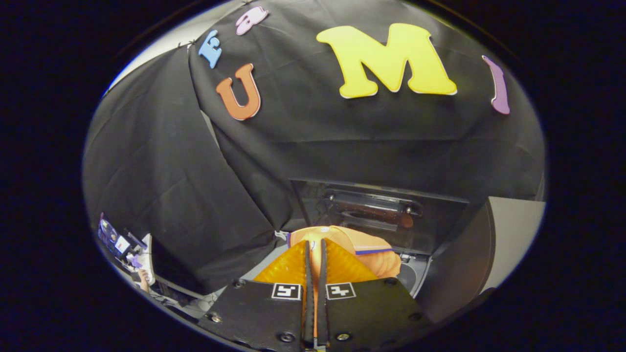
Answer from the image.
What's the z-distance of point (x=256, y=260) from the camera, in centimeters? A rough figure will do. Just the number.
117
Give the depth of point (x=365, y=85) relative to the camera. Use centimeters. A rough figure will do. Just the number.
38
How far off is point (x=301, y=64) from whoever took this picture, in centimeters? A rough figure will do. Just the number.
40
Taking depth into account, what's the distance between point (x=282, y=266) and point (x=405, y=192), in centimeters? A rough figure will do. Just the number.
23
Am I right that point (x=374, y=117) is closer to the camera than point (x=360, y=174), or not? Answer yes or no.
Yes
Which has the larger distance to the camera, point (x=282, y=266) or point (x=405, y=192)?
point (x=405, y=192)
